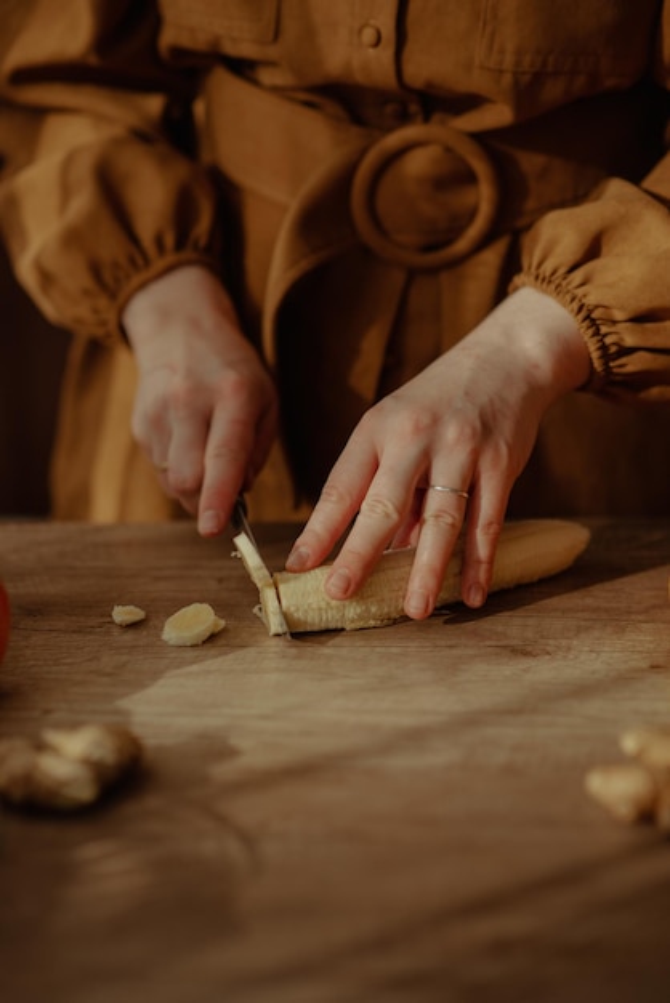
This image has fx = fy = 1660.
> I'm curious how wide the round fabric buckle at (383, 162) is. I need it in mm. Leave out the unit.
81
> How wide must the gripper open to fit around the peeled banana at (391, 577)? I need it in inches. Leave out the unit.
1.2
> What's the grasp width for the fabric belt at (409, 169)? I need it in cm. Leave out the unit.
7.6
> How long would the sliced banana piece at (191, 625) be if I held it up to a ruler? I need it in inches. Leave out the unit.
1.1
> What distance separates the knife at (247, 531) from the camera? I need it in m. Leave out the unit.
0.818
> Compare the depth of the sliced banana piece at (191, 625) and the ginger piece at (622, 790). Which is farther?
sliced banana piece
